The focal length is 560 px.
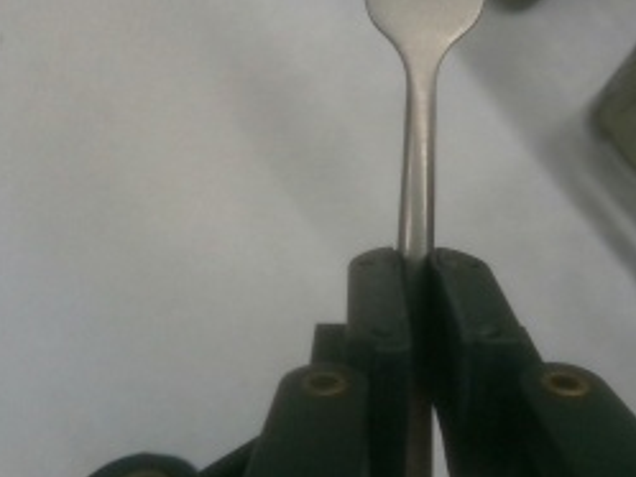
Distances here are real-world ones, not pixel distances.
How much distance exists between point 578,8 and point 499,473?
188mm

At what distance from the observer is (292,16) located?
20.8 centimetres

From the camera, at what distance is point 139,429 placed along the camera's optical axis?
0.18 m

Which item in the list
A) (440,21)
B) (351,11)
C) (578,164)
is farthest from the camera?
(351,11)

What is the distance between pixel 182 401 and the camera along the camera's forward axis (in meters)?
0.18

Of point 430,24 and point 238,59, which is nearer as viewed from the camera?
point 430,24

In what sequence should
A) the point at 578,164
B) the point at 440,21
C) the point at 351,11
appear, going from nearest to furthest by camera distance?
1. the point at 440,21
2. the point at 578,164
3. the point at 351,11

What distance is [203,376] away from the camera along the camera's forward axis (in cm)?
18.4

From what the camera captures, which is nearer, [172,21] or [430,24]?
[430,24]

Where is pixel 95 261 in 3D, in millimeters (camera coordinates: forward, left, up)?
(195, 75, -8)

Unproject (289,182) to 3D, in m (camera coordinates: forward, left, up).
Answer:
(0.195, 0.009, 0.019)

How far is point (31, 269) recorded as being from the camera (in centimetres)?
19.7

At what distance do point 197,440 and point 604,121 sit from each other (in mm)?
170

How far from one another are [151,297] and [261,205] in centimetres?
4.8

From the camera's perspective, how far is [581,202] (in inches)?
7.18

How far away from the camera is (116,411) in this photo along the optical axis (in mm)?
184

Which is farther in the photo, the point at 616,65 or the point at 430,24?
the point at 616,65

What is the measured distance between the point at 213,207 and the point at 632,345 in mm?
147

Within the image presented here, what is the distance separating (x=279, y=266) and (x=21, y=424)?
0.10m

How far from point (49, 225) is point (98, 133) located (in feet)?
0.12

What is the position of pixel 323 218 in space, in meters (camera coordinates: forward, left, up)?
(0.191, -0.002, 0.007)

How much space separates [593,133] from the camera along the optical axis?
18.7cm

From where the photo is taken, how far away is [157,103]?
0.21 m
